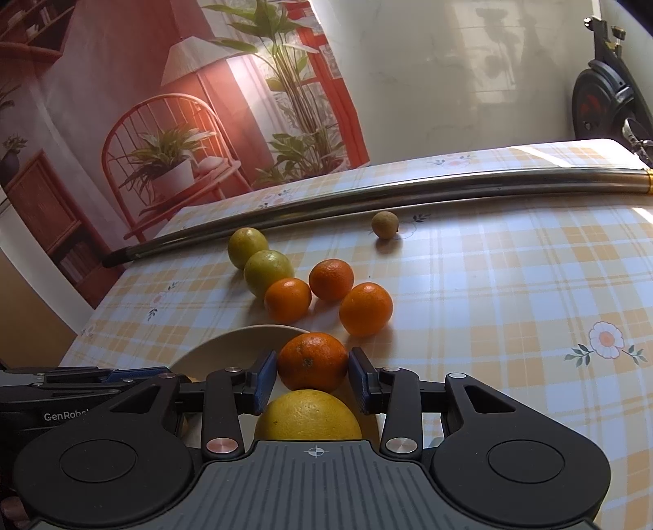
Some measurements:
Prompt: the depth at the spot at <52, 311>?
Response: From where the picture was taken, the spot at <52, 311> is about 86.6 cm away.

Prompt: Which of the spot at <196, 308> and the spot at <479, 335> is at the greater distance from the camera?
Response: Seen from the camera, of the spot at <196, 308> and the spot at <479, 335> the further one is the spot at <196, 308>.

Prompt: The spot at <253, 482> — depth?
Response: The camera is separated from the spot at <253, 482> by 4.7 cm.

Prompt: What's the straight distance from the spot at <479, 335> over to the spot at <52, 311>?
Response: The direct distance between the spot at <479, 335> and the spot at <52, 311> works out to 132.0 cm.

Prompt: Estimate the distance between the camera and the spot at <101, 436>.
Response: The spot at <101, 436> sits 5.1 cm from the camera.

